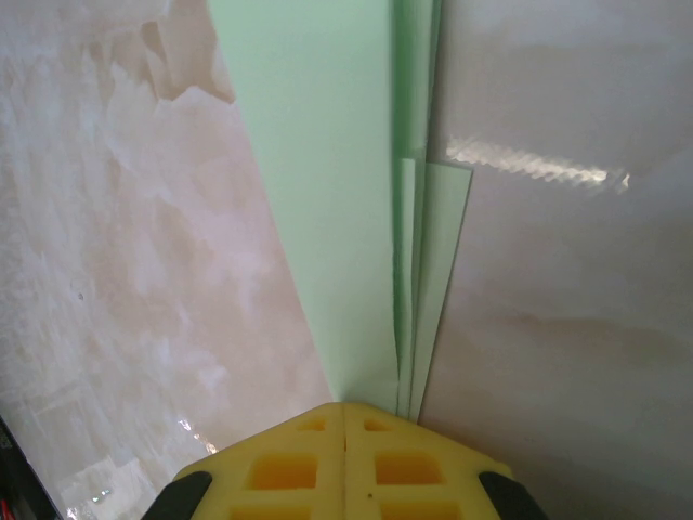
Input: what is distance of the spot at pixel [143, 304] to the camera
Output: About 14.2 cm.
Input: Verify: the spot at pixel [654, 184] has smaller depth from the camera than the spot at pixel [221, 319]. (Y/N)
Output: Y.
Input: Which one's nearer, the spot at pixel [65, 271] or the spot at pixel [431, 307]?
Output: The spot at pixel [431, 307].
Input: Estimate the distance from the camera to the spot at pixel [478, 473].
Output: About 6.3 cm.
